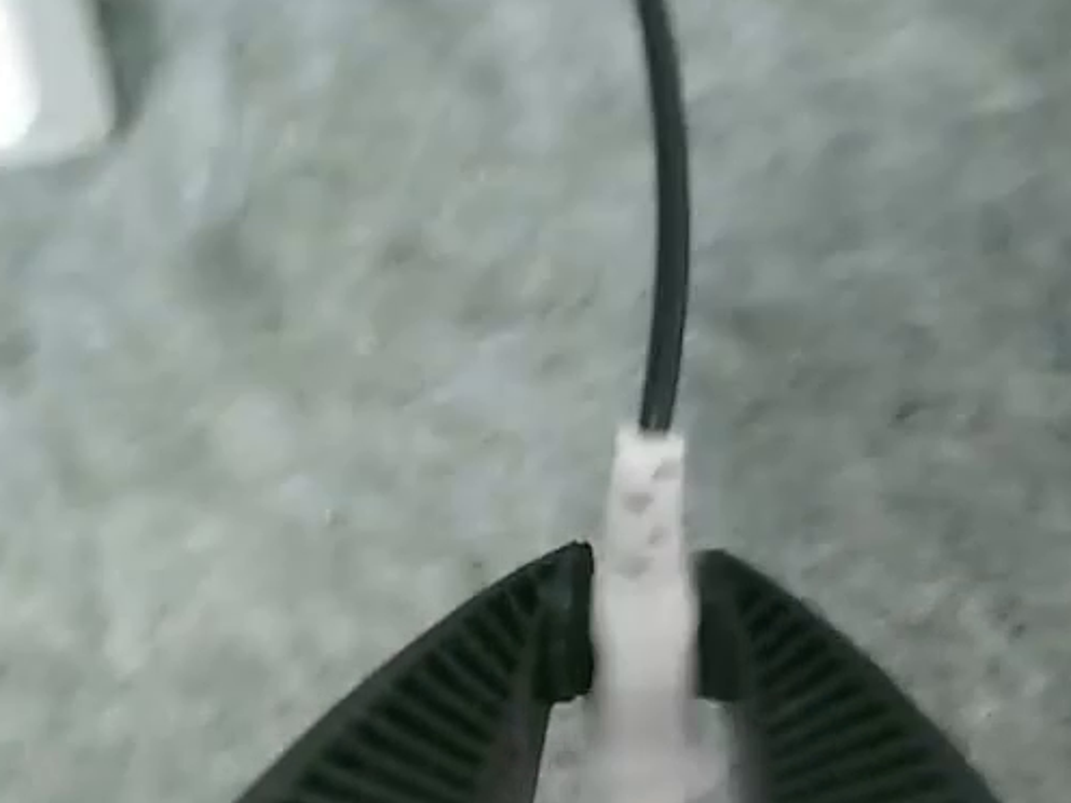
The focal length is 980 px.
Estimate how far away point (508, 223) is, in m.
0.152
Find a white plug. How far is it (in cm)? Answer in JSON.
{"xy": [646, 616], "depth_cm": 12.0}
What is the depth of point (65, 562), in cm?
15.9
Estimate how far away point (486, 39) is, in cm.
14.7
